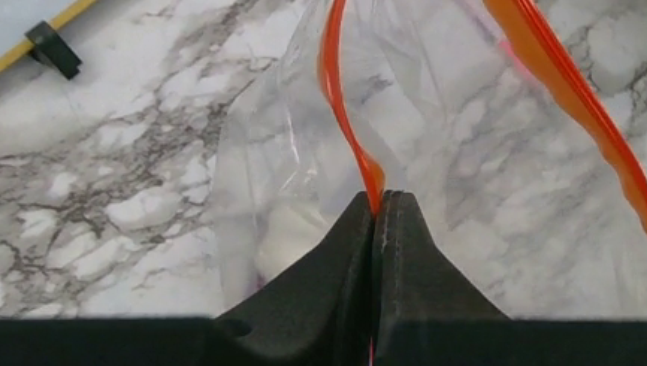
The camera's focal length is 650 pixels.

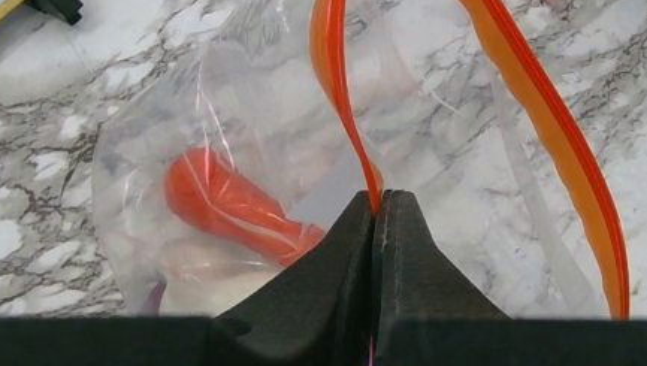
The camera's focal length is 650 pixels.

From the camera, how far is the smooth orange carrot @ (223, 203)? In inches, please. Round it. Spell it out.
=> thirteen inches
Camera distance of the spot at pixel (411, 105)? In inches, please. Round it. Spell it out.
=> fifteen inches
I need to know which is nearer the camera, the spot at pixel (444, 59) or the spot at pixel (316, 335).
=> the spot at pixel (316, 335)
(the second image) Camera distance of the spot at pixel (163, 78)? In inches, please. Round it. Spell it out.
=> fifteen inches
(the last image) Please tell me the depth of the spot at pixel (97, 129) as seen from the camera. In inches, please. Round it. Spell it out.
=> fifteen inches
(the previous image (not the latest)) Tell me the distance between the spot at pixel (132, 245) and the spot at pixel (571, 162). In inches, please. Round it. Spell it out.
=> ten inches
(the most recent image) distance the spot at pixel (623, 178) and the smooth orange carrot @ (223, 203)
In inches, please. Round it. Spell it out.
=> nine inches
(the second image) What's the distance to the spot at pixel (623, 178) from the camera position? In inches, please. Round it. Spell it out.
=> fourteen inches
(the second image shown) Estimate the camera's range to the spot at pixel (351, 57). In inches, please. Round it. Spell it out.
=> fifteen inches
